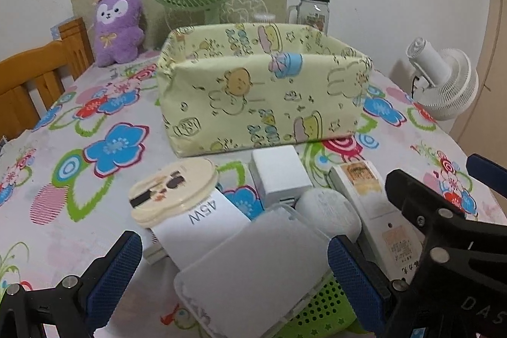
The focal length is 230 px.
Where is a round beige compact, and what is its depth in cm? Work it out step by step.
Pixel: (172, 191)
Opposite edges: (131, 213), (216, 167)
Size in pixels = √((216 - 131)² + (213 - 167)²) = 97 px
True size ≈ 7.3 cm
Depth = focal length × true size / size in pixels = 230 × 7.3 / 97 = 17.3 cm
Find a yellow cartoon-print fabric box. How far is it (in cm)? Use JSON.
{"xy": [261, 92], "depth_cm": 18.0}
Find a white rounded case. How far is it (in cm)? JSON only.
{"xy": [329, 210], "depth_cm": 15.0}
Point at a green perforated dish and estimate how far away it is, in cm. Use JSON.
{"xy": [310, 323], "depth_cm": 11.2}
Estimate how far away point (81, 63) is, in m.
0.50
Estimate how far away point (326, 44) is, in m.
0.24
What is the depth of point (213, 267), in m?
0.12
